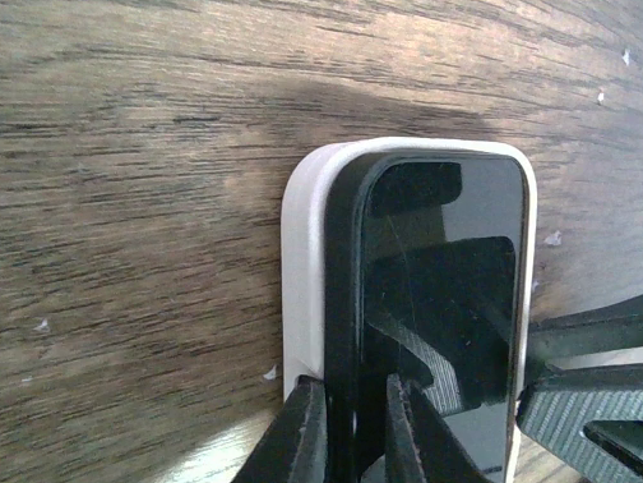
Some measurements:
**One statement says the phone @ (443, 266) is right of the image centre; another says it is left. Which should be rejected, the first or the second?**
the second

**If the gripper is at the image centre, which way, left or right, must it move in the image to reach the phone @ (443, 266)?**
right

